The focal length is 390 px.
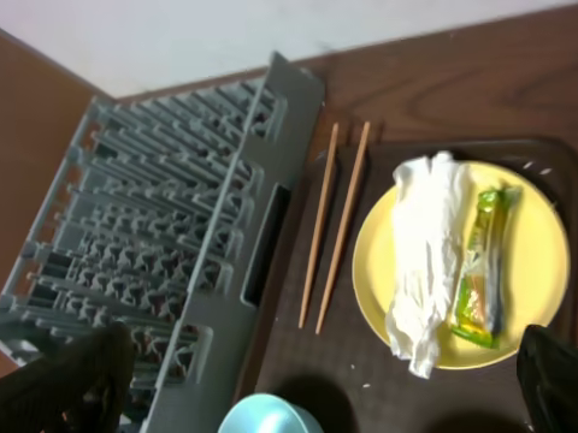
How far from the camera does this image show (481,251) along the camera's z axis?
1.049 ft

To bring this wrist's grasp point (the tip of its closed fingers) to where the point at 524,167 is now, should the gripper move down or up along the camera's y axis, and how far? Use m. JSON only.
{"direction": "up", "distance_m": 0.078}

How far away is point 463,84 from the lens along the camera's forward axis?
1.323ft

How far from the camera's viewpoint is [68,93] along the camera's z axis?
36.42 inches

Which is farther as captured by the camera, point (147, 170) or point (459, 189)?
point (147, 170)

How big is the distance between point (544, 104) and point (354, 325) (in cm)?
27.7

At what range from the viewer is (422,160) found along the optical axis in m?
0.362

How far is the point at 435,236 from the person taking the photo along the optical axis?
0.335m

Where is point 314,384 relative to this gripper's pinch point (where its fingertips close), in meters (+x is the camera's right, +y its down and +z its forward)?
(0.019, 0.134, 0.295)

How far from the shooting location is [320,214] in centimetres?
44.4

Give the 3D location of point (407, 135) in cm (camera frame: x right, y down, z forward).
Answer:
(13.2, -9.0, 42.5)

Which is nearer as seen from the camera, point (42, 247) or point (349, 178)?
point (349, 178)

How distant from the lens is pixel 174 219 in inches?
24.36

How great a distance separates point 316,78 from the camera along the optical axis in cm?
52.2

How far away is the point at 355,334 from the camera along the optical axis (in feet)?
1.245

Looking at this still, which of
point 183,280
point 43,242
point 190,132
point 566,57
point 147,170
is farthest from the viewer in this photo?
point 43,242

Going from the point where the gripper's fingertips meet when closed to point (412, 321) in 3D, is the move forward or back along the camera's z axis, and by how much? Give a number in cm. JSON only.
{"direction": "forward", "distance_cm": 23.4}

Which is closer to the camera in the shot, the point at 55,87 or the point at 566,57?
the point at 566,57

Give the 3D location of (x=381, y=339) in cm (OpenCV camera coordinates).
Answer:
(8.7, 11.6, 36.2)

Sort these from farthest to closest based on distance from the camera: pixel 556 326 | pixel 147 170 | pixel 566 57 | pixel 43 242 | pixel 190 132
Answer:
pixel 43 242 > pixel 147 170 > pixel 190 132 > pixel 566 57 > pixel 556 326

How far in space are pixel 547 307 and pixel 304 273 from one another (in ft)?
0.791

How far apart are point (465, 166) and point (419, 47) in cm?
19.6

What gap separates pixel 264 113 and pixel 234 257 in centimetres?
17.5

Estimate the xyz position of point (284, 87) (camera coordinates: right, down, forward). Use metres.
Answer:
(-0.004, -0.160, 0.484)

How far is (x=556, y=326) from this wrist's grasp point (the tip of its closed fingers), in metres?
0.272

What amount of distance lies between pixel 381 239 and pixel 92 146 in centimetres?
64.6

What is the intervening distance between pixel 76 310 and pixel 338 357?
52.0cm
